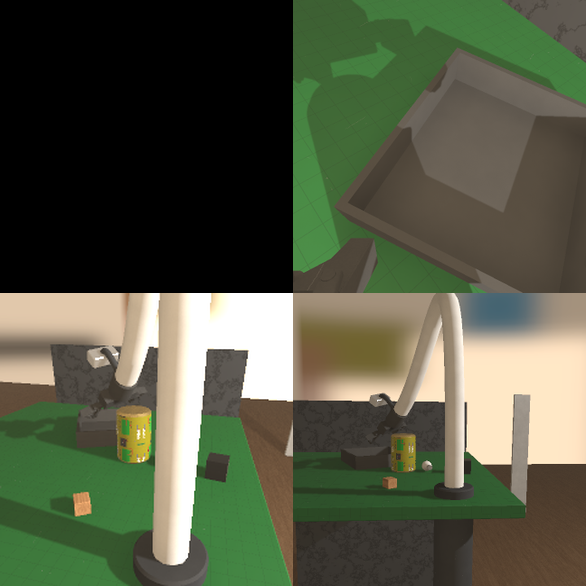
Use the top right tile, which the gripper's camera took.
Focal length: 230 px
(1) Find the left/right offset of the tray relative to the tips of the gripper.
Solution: right by 1.6 cm
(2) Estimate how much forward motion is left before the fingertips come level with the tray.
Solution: approximately 11.9 cm
